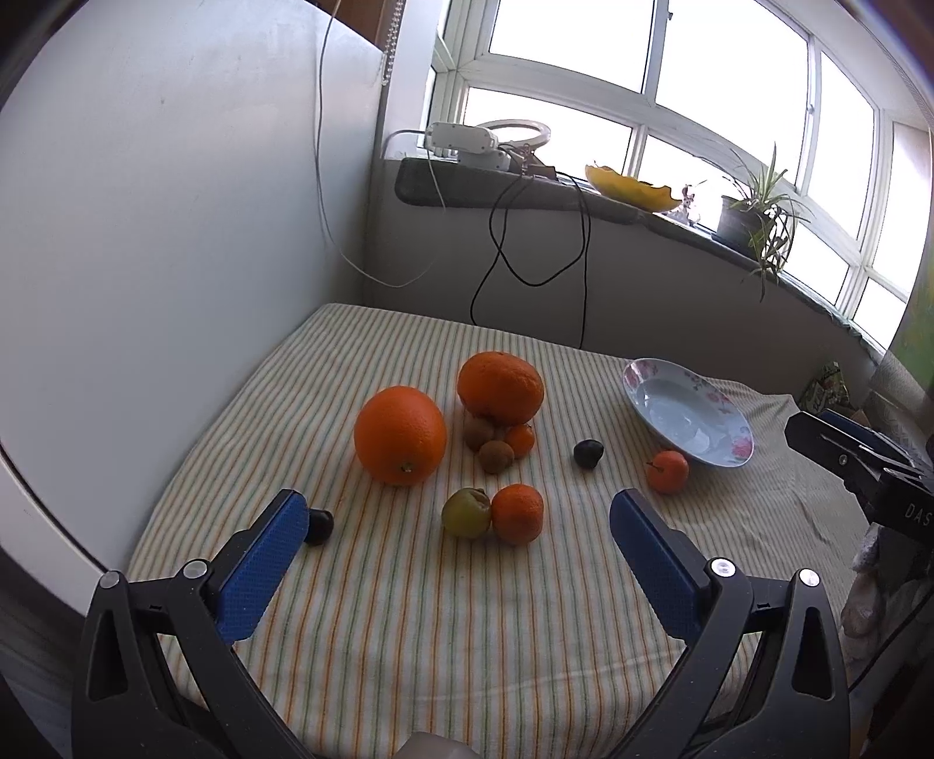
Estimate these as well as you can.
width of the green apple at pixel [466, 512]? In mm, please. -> About 31 mm.
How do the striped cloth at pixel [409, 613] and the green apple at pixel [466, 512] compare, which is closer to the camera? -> Closer: the striped cloth
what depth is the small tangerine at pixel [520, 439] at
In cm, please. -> The small tangerine at pixel [520, 439] sits about 28.7 cm away.
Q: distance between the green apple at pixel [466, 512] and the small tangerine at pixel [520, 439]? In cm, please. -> Around 9.7 cm, point to point.
